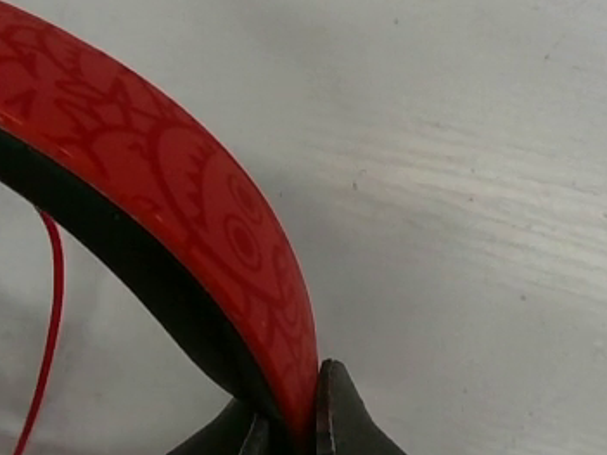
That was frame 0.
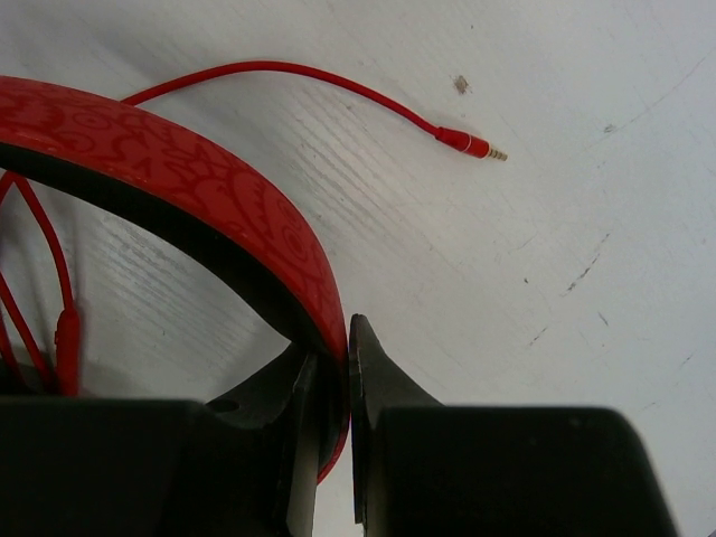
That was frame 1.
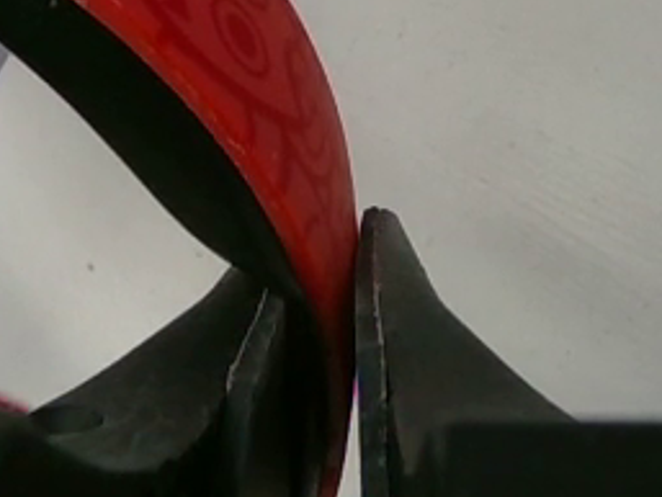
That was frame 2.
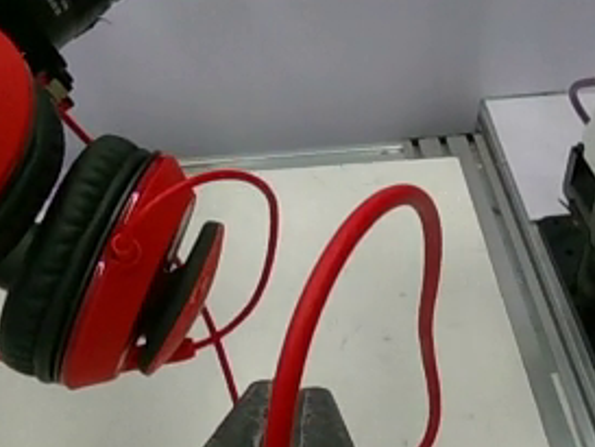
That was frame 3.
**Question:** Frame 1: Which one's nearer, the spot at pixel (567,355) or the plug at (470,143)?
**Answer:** the plug at (470,143)

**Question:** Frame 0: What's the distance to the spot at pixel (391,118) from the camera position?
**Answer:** approximately 23.1 cm

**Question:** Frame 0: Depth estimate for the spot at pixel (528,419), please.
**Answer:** approximately 22.2 cm

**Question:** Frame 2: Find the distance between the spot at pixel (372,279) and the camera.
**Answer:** approximately 11.2 cm

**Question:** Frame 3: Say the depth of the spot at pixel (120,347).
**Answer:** approximately 26.8 cm

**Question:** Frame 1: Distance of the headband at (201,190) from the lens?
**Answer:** approximately 9.0 cm

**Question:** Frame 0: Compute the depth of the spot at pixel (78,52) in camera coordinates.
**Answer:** approximately 10.5 cm

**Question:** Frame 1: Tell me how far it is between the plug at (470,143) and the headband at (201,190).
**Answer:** approximately 11.9 cm

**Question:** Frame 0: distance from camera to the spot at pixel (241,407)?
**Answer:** approximately 11.2 cm

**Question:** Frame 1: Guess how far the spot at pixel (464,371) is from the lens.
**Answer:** approximately 21.7 cm

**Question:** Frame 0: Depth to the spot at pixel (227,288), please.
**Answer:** approximately 10.0 cm

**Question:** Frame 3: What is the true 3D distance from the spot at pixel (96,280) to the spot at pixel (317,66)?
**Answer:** approximately 65.1 cm

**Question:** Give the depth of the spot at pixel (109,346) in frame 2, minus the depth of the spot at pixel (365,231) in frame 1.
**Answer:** 48.0 cm

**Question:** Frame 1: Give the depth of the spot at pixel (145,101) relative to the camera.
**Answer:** approximately 14.4 cm

